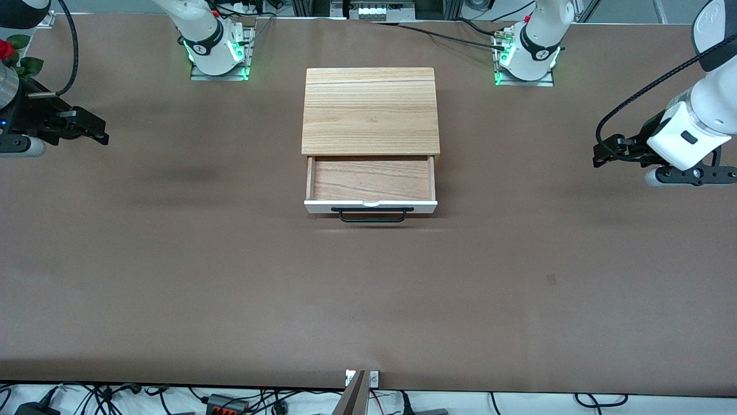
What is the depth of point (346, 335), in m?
1.001
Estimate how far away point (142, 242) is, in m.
1.086
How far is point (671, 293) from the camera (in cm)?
103.3
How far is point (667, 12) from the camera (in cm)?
238.2
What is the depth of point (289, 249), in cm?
107.9
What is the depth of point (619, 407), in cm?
94.8
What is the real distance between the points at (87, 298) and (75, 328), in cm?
7.8
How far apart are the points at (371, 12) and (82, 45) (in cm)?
146.9
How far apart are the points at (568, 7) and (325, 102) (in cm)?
70.0
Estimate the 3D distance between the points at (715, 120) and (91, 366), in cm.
137.4
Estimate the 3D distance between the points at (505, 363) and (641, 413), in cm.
35.3
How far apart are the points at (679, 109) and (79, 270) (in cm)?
139.2
